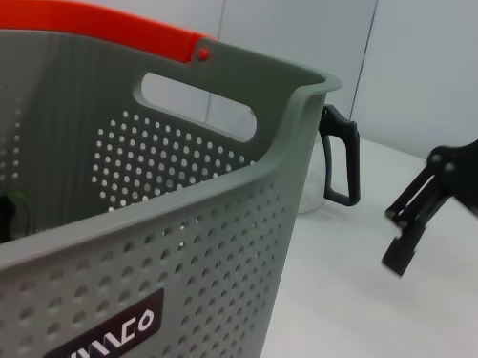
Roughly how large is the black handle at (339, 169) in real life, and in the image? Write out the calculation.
Actual size ≈ 10.2 cm
Edge pixels: (338, 110), (340, 203)
Size in pixels = sqrt((340 - 338)^2 + (203 - 110)^2) = 93 px
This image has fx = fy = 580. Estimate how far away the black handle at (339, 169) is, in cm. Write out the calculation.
Depth = focal length * actual size / size in pixels = 580 * 10.2 / 93 = 63.6 cm
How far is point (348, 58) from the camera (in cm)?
91.8
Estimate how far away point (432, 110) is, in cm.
92.9
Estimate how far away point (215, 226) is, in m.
0.264
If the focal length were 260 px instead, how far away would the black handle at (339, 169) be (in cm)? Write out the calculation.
Depth = focal length * actual size / size in pixels = 260 * 10.2 / 93 = 28.5 cm
